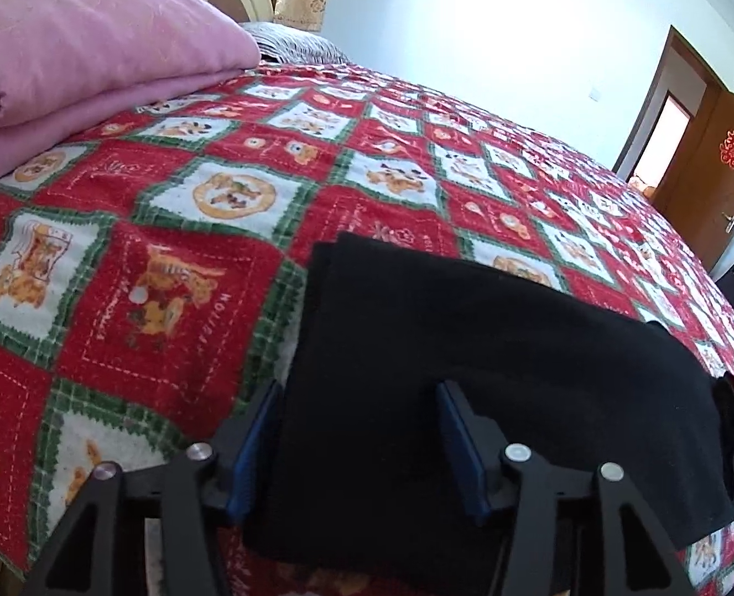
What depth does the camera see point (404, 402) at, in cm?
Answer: 10.5 centimeters
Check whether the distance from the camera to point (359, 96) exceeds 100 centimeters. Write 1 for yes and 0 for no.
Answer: 0
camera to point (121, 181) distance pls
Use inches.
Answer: 6.5 inches
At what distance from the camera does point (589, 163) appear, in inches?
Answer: 43.2 inches
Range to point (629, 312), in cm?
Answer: 23.3 centimeters
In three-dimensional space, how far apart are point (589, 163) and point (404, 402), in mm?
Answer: 1467 millimeters
